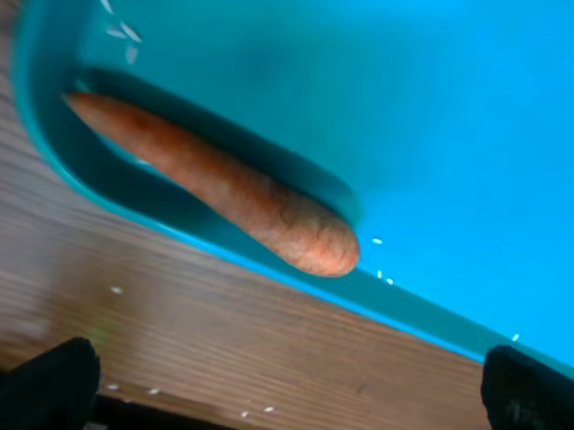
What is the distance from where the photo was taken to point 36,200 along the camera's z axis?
0.575 ft

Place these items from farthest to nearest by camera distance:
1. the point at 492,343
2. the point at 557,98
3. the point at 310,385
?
the point at 310,385, the point at 492,343, the point at 557,98

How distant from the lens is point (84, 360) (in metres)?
0.09

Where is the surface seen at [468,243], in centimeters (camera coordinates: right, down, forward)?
(9.3, 1.4, 20.6)

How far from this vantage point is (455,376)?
289 millimetres

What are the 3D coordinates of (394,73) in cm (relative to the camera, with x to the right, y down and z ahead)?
(4.0, -5.3, 15.1)

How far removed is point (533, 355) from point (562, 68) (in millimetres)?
207

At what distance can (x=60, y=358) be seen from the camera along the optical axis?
0.268 feet

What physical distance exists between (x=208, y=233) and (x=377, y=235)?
81 millimetres

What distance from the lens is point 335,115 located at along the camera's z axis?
159mm

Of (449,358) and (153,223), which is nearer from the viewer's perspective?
(153,223)

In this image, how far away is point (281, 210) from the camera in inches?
6.32

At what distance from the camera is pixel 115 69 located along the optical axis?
14.3cm

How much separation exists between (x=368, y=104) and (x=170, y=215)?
92 millimetres

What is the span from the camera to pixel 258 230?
16.1cm

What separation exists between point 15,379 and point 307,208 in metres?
0.12

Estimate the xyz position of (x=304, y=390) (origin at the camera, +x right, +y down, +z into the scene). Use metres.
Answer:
(0.012, 0.124, 0.285)

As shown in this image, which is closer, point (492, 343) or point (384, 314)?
point (384, 314)

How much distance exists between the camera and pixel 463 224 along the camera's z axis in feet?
0.65

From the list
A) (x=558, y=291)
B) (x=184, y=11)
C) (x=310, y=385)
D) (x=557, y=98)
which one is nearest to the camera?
(x=184, y=11)

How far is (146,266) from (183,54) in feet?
0.35

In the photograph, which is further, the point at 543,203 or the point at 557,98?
the point at 543,203
